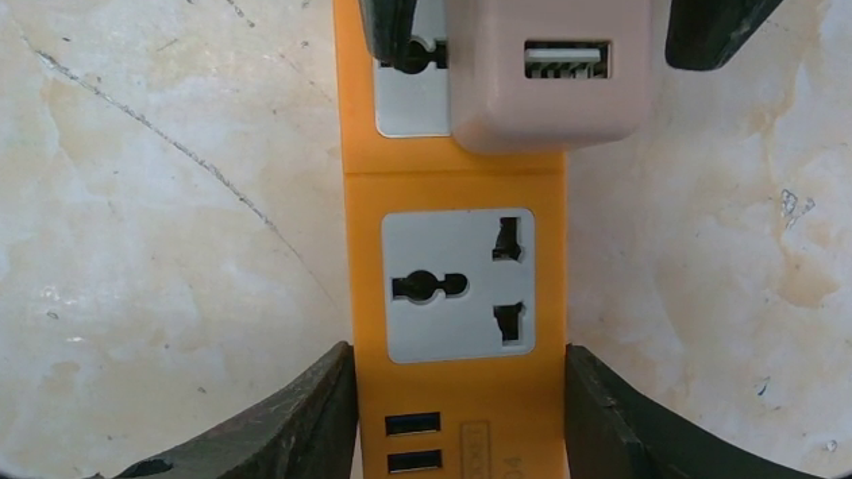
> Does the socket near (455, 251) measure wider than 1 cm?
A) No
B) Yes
B
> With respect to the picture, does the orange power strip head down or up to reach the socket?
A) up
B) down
A
